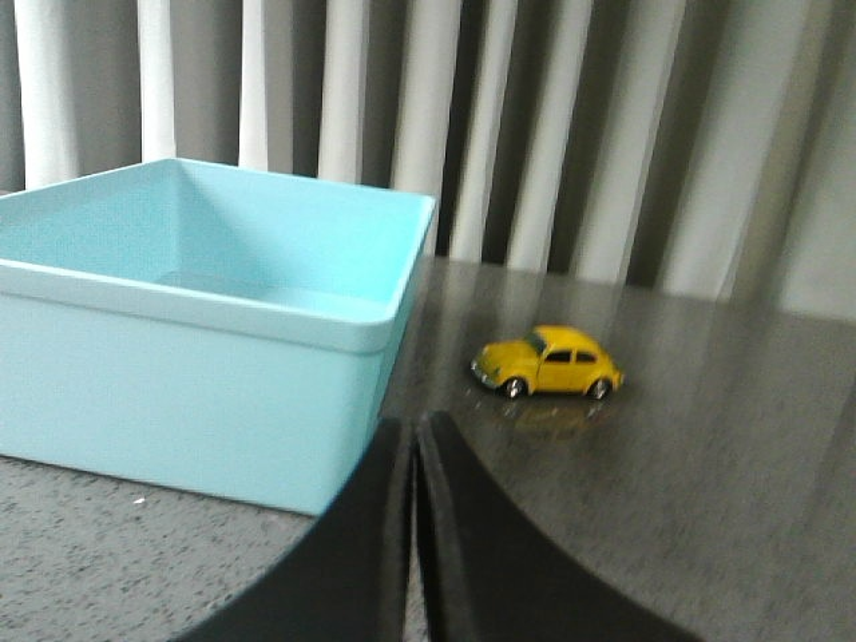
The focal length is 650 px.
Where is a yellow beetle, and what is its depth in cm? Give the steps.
Position in the image: (557, 357)
Edge pixels: (472, 360), (613, 363)
Size in the image = √((613 - 472)² + (363 - 360)²) = 141 px
Actual size ≈ 10.1 cm
Depth = focal length × actual size / size in the image = 650 × 10.1 / 141 = 46.6 cm
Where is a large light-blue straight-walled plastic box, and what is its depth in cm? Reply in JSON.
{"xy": [203, 314], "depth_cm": 27.5}
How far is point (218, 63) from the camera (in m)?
0.793
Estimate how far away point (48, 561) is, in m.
0.262
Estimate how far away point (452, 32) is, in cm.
72.8
